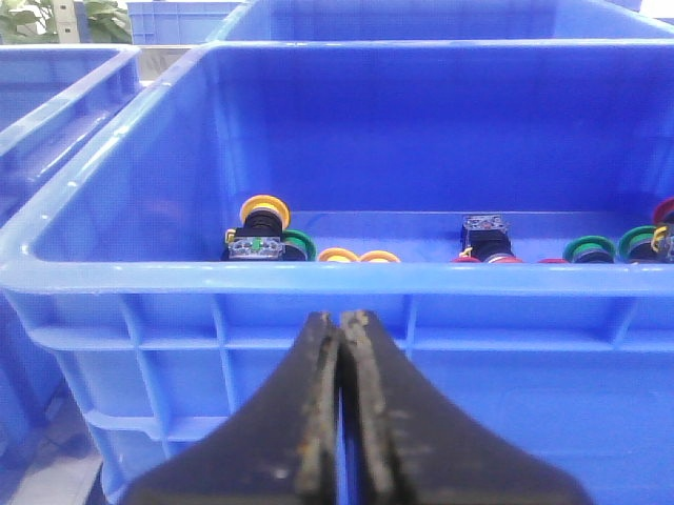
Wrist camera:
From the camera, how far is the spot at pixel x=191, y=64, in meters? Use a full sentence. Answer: Relative to the camera, the spot at pixel x=191, y=64 sits at a depth of 0.386 meters.
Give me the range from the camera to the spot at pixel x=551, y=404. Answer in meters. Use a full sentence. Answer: The spot at pixel x=551, y=404 lies at roughly 0.206 meters from the camera.
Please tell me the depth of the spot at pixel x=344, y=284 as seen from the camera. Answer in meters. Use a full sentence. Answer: Relative to the camera, the spot at pixel x=344, y=284 sits at a depth of 0.167 meters.
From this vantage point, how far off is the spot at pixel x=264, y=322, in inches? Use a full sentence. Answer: The range from the camera to the spot at pixel x=264, y=322 is 7.2 inches.
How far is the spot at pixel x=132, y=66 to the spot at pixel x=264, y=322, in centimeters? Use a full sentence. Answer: A straight line from the spot at pixel x=132, y=66 to the spot at pixel x=264, y=322 would be 31.0 centimeters long.
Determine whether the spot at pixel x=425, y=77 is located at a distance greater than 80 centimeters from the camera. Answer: No
